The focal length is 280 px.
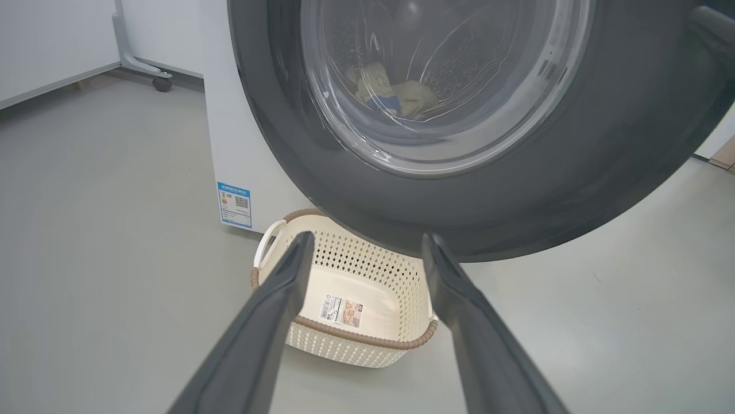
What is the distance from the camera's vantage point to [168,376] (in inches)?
15.92

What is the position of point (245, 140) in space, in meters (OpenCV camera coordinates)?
(-0.207, -0.105, 0.475)

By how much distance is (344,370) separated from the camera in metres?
0.469

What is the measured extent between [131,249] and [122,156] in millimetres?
359

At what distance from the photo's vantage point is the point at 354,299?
569mm

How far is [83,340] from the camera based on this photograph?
41.0 cm

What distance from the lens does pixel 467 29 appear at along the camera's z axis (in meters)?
0.366

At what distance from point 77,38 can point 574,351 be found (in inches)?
65.70

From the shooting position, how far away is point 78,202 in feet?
1.971

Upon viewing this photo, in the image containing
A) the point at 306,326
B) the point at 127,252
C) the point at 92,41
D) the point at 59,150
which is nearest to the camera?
the point at 306,326

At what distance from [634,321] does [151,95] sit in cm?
172.8

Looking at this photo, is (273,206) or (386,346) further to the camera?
(273,206)

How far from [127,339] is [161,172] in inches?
17.99

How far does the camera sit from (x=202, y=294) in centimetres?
51.1

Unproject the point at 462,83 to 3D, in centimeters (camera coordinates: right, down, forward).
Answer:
(13.9, -17.3, 40.7)

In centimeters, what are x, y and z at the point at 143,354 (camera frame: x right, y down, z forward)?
(-34.3, 23.3, 41.8)

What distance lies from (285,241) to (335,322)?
0.176 metres

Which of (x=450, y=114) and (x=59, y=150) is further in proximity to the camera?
(x=59, y=150)

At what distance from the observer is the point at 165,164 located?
0.763 metres

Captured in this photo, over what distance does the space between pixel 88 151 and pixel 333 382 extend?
0.867m

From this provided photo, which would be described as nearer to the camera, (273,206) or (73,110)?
(273,206)

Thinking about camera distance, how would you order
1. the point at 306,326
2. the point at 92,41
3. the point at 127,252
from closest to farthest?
the point at 306,326, the point at 127,252, the point at 92,41

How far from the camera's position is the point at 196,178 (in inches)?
29.29
